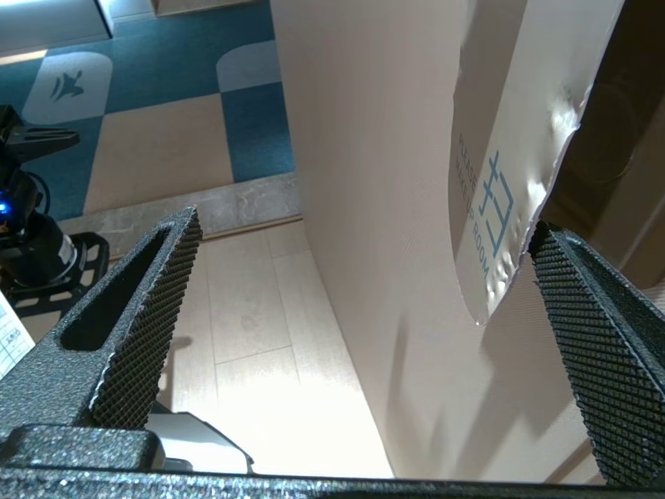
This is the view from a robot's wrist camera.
**Question:** depth check: the spot at pixel column 318, row 200 beyond the spot at pixel column 328, row 39? Reply YES or NO.
**Answer:** YES

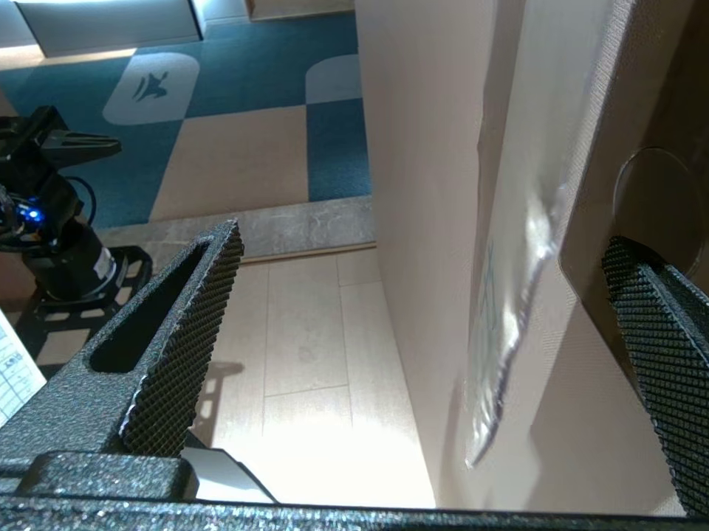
**Question:** depth check: the spot at pixel column 179, row 203 beyond the spot at pixel column 612, row 187? Reply YES or NO.
**Answer:** YES

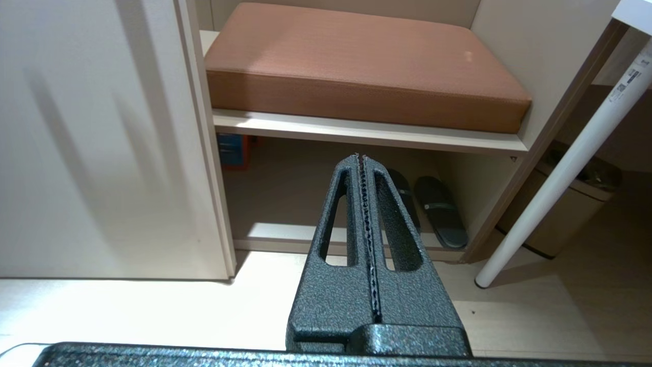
**Question:** depth check: the spot at pixel column 632, row 56 beyond the spot at pixel column 500, row 326? Reply YES or NO.
**Answer:** NO

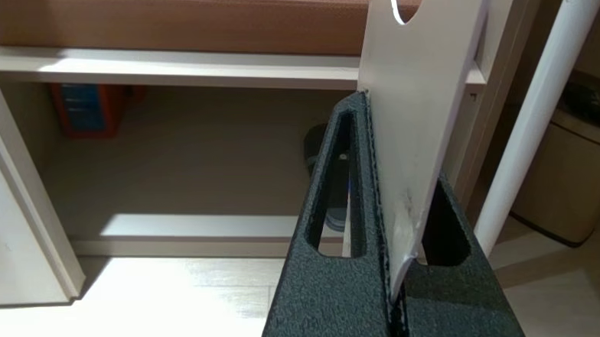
**Question:** depth check: the spot at pixel column 108, row 252 beyond the spot at pixel column 320, row 52? Reply YES or NO.
**Answer:** YES

